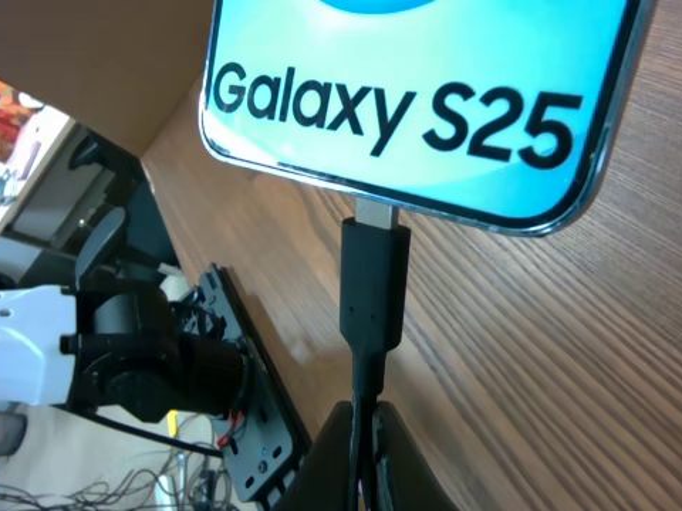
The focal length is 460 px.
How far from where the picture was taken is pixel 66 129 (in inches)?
64.83

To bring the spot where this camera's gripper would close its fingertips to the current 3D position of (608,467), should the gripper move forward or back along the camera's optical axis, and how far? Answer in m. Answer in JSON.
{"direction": "forward", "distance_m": 0.136}

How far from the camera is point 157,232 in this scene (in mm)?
1415

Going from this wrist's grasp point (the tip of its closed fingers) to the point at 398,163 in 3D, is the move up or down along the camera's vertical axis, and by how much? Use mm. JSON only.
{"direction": "up", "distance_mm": 47}

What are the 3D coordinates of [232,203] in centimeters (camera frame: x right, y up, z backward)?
(-12.9, 6.2, -55.9)

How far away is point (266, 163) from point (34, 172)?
6.392 feet

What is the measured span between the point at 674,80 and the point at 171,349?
0.377 m

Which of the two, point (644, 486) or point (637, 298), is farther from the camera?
point (637, 298)

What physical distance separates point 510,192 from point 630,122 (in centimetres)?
29.6

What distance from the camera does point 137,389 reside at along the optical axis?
0.307 metres

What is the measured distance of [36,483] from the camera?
2.420 meters

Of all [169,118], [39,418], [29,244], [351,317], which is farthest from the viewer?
[39,418]

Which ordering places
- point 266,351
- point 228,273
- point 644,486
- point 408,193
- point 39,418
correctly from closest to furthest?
1. point 408,193
2. point 644,486
3. point 266,351
4. point 228,273
5. point 39,418

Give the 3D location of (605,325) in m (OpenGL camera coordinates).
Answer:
(0.152, -0.040, -0.254)

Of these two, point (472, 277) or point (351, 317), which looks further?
point (472, 277)

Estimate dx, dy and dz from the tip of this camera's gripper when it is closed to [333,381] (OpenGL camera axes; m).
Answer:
(-0.011, -0.066, -0.274)

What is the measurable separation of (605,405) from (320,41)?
0.832 ft

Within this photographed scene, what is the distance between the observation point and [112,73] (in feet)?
2.293

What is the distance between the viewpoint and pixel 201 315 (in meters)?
0.462

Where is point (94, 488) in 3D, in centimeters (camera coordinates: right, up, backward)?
(-107.3, -102.2, -205.9)

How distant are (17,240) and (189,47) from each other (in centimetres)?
197.3

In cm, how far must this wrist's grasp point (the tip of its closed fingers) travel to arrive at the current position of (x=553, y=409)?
20.8

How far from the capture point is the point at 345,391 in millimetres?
358

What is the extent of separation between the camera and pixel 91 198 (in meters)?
2.229

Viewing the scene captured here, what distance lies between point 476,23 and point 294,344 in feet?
1.235

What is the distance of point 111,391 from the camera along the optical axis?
0.974 ft
